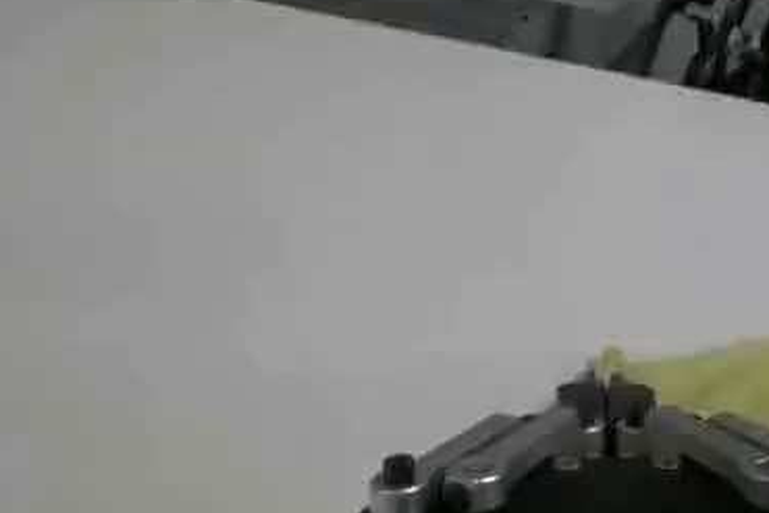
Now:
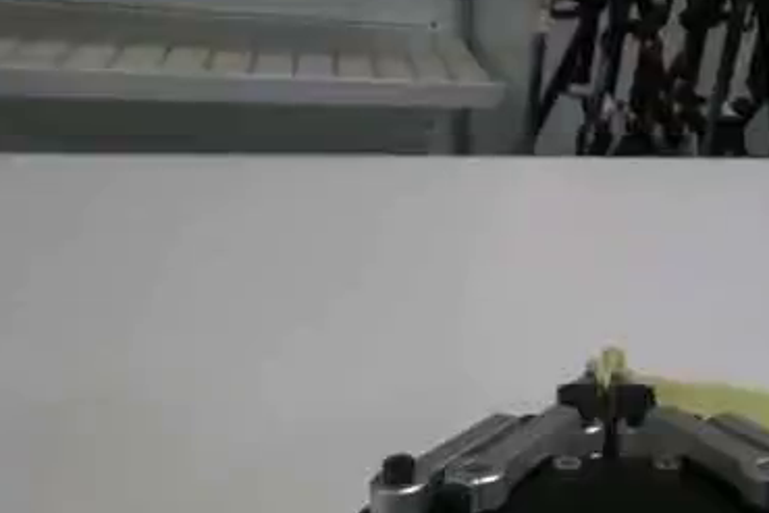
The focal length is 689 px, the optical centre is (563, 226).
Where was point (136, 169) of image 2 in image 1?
[181, 5]
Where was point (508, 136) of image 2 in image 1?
[611, 46]
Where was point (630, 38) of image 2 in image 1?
out of view
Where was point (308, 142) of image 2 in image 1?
[391, 12]
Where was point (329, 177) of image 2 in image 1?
[422, 63]
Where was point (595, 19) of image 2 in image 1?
out of view
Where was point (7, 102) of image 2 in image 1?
out of view
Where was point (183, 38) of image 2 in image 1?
out of view
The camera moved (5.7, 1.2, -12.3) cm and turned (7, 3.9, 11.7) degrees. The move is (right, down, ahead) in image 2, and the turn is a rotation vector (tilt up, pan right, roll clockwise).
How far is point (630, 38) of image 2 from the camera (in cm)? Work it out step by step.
Same point in image 1: out of view, so can't triangulate
Depth by eye ≈ 118.6 cm
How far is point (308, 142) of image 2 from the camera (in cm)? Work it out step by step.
Same point in image 1: (391, 12)
Lens distortion: small
With the camera's turn undone = (391, 12) rotated by (-7, -3.9, -11.7) degrees = (314, 141)
Disparity in x = 314 - 308 = 6 px, too small to triangulate
Depth by eye ≈ 132.5 cm
